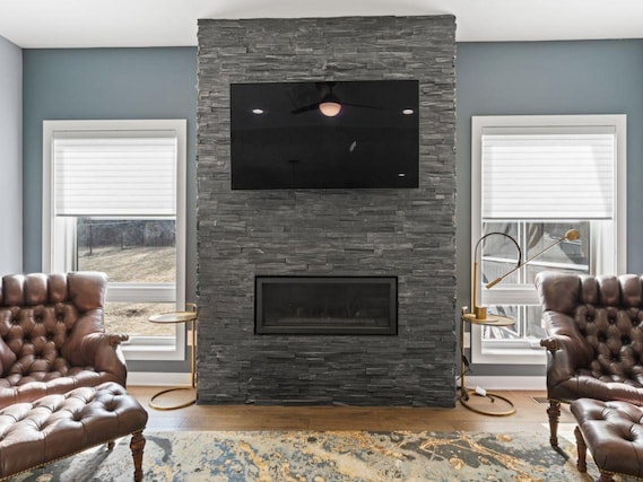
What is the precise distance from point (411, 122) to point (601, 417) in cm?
202

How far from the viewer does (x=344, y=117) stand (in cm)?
304

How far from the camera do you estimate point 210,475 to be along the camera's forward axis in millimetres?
2220

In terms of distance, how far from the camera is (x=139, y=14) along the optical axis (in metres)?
3.08

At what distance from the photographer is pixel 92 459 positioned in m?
2.35

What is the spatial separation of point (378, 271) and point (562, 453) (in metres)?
1.50

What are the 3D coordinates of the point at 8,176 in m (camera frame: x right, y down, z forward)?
(-2.42, -0.50, 3.44)

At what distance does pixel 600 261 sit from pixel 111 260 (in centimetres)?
396

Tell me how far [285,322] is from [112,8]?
8.03 ft

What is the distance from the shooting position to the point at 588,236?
11.5ft

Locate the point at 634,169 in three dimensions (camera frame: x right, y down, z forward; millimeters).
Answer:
(2413, -549, 3391)

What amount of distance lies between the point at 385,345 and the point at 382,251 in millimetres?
669

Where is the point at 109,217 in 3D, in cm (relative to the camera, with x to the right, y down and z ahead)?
(-171, -19, 359)

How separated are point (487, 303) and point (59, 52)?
3.99 meters

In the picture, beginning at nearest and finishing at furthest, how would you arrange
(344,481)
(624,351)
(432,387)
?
(344,481)
(624,351)
(432,387)

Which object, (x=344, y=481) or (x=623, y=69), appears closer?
(x=344, y=481)

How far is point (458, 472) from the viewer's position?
7.33 feet

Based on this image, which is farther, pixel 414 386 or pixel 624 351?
pixel 414 386

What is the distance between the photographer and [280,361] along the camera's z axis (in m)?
3.14

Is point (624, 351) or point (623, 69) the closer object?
point (624, 351)

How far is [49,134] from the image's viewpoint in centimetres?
359

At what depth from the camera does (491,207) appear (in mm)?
3455

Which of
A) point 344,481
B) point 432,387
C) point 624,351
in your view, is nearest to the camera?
point 344,481
